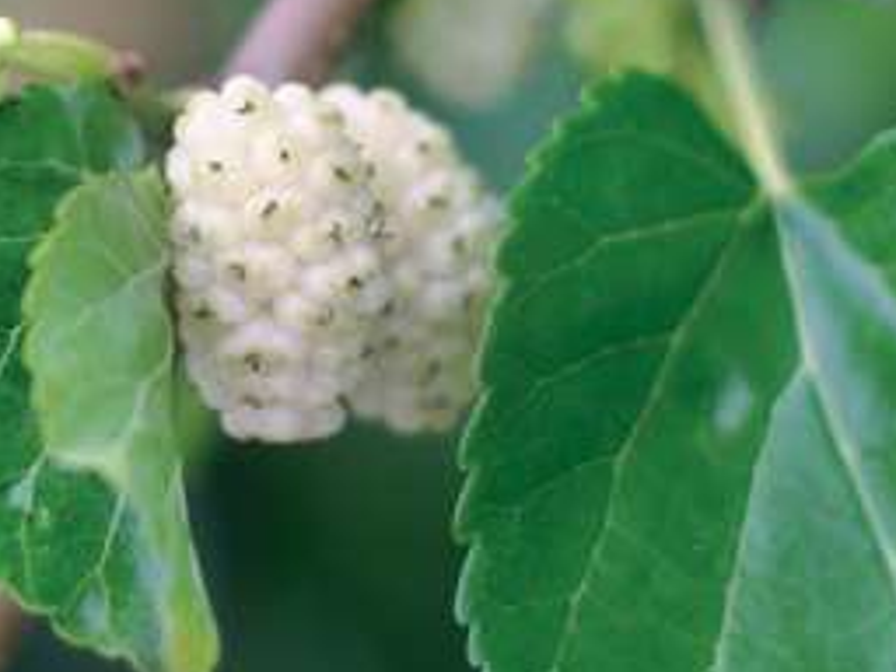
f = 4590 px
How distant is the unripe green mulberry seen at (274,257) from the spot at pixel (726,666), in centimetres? 3.2 cm
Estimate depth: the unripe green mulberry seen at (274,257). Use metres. 0.235 m
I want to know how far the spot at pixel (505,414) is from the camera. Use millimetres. 242 mm
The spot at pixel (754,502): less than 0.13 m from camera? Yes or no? no
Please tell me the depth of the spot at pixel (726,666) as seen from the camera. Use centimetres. 23.9 cm
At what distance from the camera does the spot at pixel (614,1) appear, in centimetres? 27.7 cm
